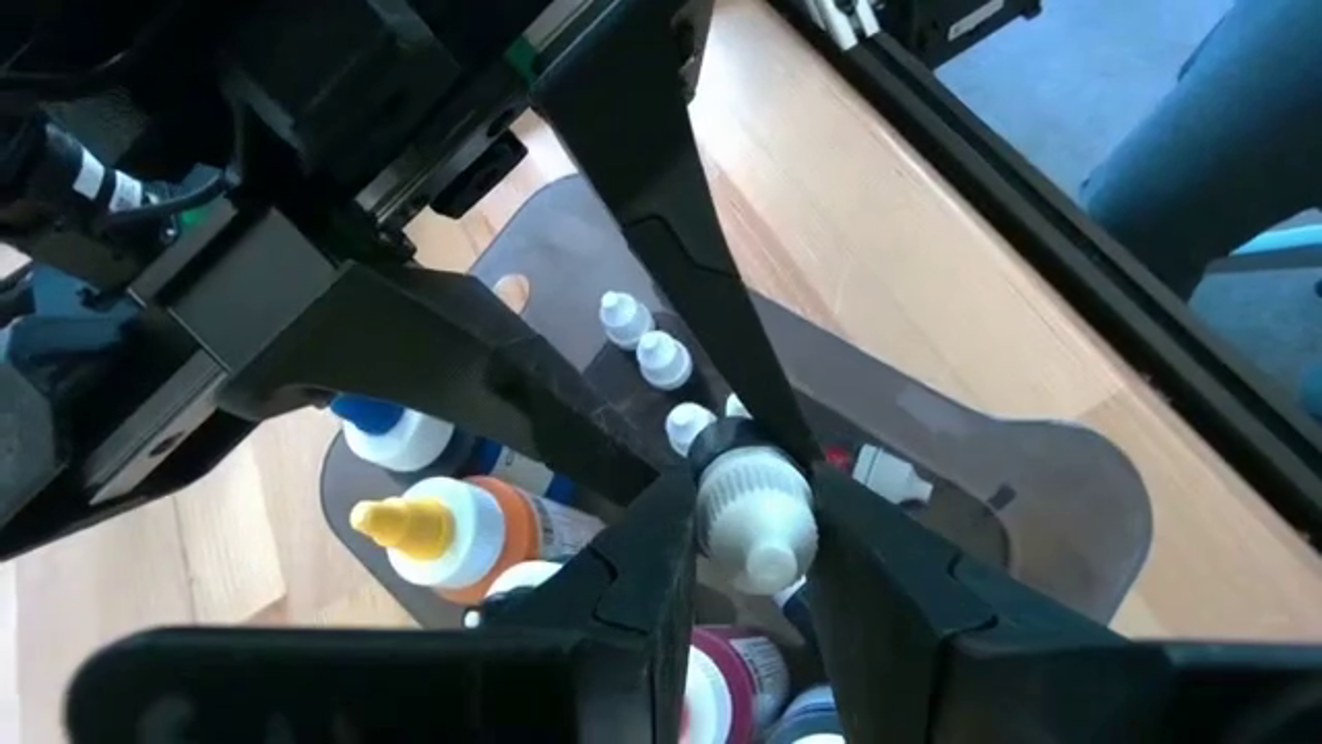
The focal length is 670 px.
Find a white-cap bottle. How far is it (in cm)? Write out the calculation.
Position in the image: (626, 319)
Endpoints: (601, 297), (641, 336)
Size in pixels = √((641 - 601)² + (336 - 297)²) = 56 px
Physical size ≈ 2.2 cm
Depth = focal length × physical size / size in pixels = 670 × 2.2 / 56 = 26.3 cm
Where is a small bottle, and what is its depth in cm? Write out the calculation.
Position in the image: (469, 525)
Endpoints: (446, 598), (493, 477)
Size in pixels = √((493 - 446)² + (598 - 477)²) = 130 px
Physical size ≈ 3.4 cm
Depth = focal length × physical size / size in pixels = 670 × 3.4 / 130 = 17.5 cm
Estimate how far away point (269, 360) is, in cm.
10.1
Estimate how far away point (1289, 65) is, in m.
0.47
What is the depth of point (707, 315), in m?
0.11
